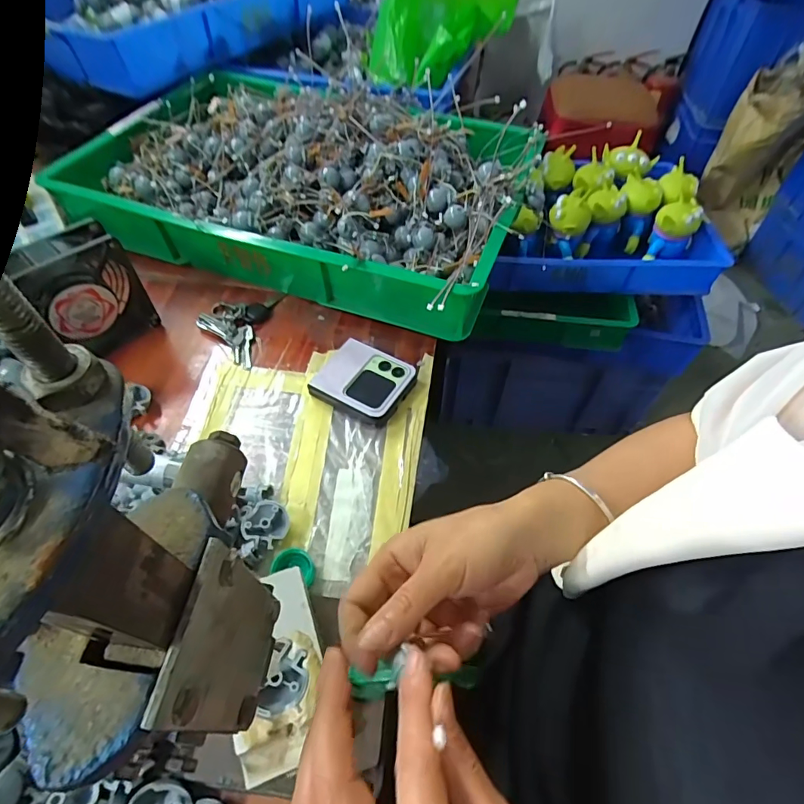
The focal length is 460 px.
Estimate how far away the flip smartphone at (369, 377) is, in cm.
46.3
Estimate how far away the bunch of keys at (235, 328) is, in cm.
52.2
